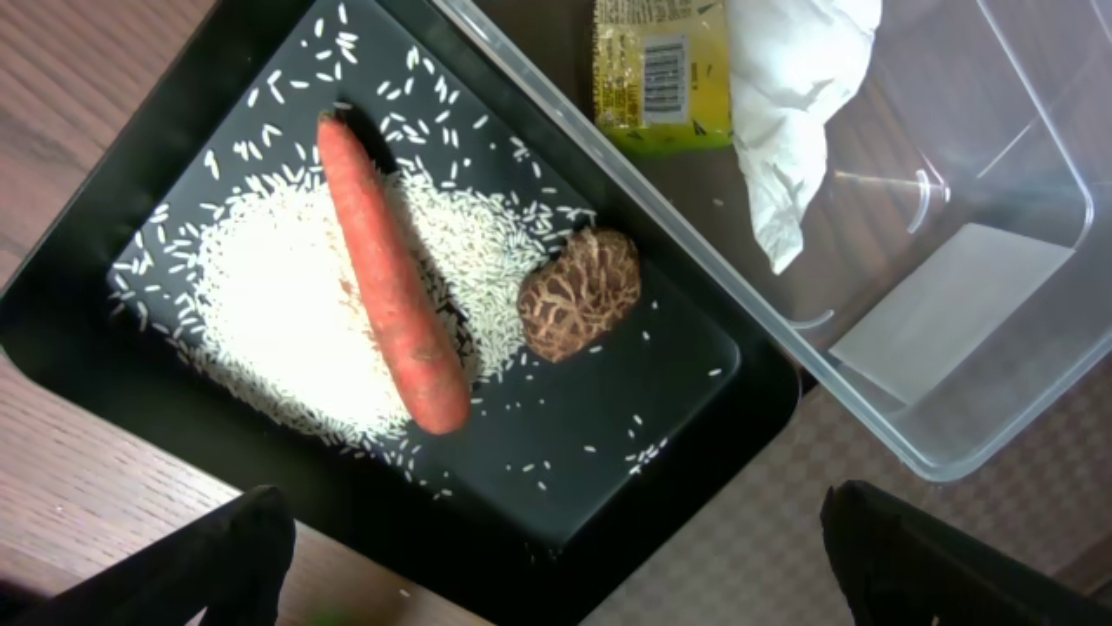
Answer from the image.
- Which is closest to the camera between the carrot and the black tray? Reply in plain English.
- Should be the carrot.
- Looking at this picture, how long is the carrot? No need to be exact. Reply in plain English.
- That's around 13cm.
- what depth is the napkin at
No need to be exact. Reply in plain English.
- About 23cm.
